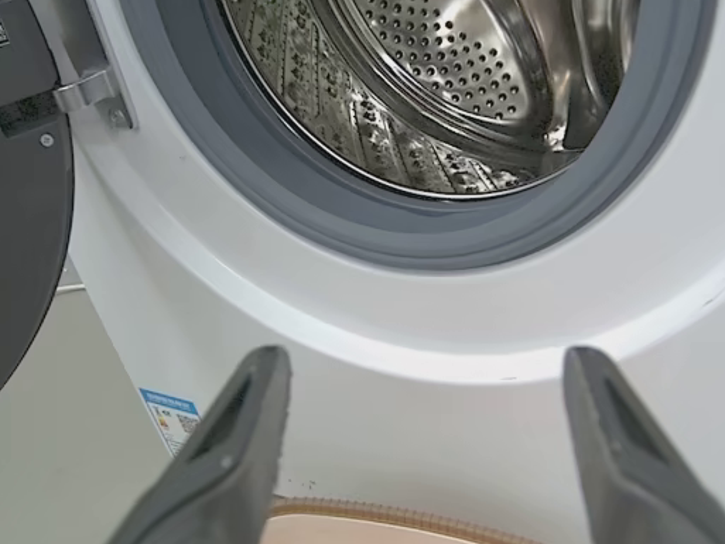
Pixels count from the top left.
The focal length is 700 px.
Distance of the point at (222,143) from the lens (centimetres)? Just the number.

48.6

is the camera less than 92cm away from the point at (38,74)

Yes.

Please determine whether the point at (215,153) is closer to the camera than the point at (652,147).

No.

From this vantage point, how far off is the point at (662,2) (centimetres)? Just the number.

31.4

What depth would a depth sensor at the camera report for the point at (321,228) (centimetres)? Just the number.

48.5

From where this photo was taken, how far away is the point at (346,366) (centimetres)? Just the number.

52.0

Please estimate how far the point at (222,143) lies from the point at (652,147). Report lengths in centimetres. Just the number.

27.6

